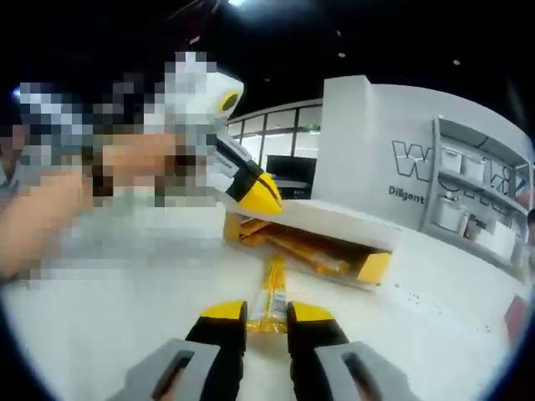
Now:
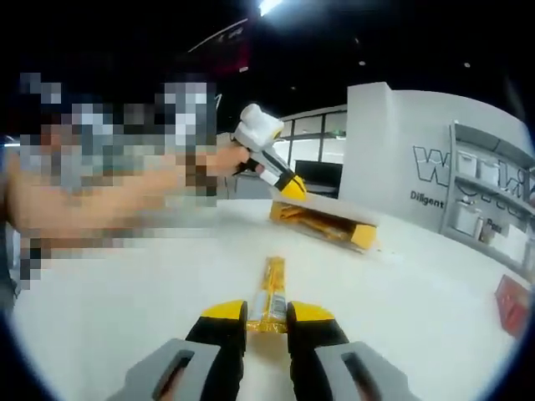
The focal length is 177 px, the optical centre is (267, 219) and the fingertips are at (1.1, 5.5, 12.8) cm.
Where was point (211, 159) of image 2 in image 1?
[110, 155]
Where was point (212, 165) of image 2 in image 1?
[113, 166]
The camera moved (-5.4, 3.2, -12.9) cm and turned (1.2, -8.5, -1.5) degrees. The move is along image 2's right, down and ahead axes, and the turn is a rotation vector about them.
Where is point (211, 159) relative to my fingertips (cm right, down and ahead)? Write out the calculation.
Match in image 1: (110, 155)
Lens distortion: too large to triangulate
Depth by eye ≈ 29.9 cm
Right of the camera ≈ -10.4 cm
Down from the camera ≈ -10.9 cm
Offset = (right, down, depth) - fingertips = (-10.4, -10.9, 29.9) - (1.1, 5.5, 12.8) = (-11.5, -16.4, 17.1) cm
If I closed now, would that point be between the fingertips? no
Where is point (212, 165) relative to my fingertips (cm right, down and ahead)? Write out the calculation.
Match in image 1: (113, 166)
Lens distortion: too large to triangulate
Depth by eye ≈ 30.5 cm
Right of the camera ≈ -10.2 cm
Down from the camera ≈ -9.9 cm
Offset = (right, down, depth) - fingertips = (-10.2, -9.9, 30.5) - (1.1, 5.5, 12.8) = (-11.3, -15.4, 17.7) cm
If I closed now, would that point be between the fingertips? no
